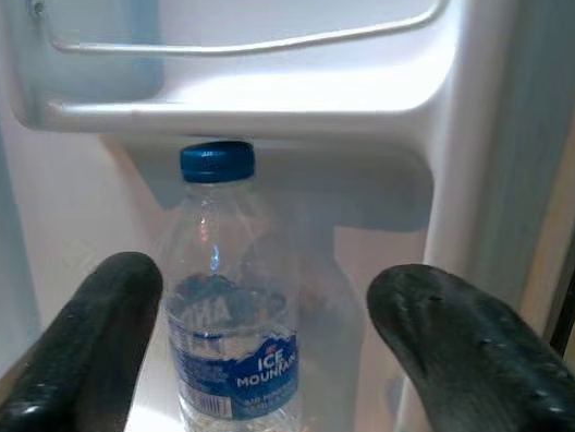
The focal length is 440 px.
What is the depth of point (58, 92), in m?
0.19
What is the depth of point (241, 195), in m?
0.17
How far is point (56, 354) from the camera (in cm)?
6.3
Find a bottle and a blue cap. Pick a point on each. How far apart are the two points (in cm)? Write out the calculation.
Bottle: at (230, 266), depth ≈ 17.7 cm
Blue cap: at (212, 163), depth ≈ 16.4 cm
Difference in the image plane ≈ 4.0 cm
Depth difference = 17.7 − 16.4 = 1.3 cm
Distance = √(difference in the image plane² + depth difference²) = √(4.0² + 1.3²) = 4.2 cm
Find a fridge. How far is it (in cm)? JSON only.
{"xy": [406, 120], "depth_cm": 12.3}
